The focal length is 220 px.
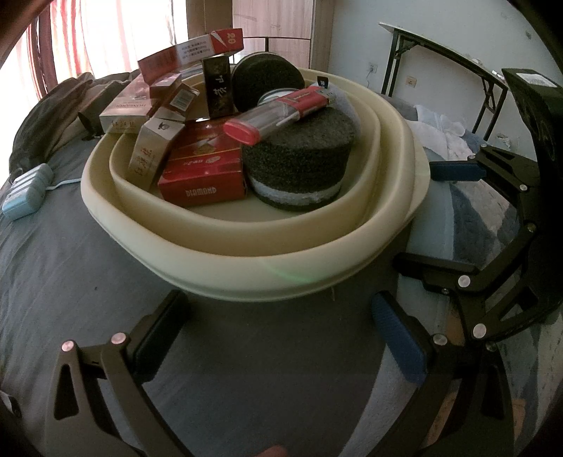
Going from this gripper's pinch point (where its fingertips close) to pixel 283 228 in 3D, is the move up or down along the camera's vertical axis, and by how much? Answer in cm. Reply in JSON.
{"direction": "up", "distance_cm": 3.7}

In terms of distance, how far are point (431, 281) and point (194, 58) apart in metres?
0.225

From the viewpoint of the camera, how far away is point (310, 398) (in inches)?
3.60

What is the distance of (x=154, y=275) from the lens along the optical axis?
0.132 m

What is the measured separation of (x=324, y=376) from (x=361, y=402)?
0.029m

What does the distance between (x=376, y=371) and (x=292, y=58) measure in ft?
5.178

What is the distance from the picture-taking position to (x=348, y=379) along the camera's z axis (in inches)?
3.81

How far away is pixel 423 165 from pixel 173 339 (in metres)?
0.201

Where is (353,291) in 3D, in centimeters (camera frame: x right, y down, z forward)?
(4.9, 3.7, 12.8)

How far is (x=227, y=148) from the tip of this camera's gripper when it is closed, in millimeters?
98

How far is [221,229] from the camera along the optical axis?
0.092 m

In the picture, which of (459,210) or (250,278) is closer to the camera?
(250,278)

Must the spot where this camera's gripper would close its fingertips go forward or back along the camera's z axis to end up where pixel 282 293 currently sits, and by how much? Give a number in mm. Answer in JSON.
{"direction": "back", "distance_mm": 48}

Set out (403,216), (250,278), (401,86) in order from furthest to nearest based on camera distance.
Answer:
(401,86) → (403,216) → (250,278)

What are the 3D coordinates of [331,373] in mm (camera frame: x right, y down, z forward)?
(31, 78, 100)

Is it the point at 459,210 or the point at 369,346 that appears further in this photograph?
the point at 459,210

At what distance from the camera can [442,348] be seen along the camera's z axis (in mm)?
55

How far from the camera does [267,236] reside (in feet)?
0.303

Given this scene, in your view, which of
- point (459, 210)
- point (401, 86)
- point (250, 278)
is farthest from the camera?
point (401, 86)

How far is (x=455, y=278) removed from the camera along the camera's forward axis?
92mm

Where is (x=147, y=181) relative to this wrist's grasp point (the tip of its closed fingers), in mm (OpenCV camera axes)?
(-98, -75, 11)

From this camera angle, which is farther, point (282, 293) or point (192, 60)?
point (192, 60)

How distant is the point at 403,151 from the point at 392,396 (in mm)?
160

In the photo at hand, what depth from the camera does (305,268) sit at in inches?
3.13

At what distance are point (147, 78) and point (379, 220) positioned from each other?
0.607 feet

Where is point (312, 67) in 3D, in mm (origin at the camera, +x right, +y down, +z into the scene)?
(243, -1103, 1110)

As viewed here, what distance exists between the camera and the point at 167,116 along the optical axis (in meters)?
0.134
